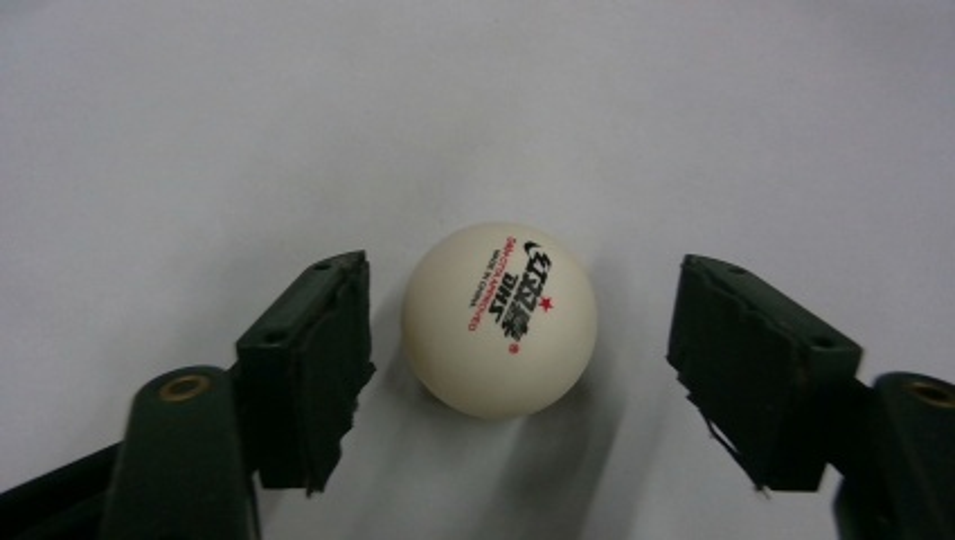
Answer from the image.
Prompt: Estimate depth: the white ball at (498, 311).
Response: around 8.2 centimeters

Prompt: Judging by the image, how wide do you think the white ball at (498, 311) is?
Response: around 3.5 centimeters

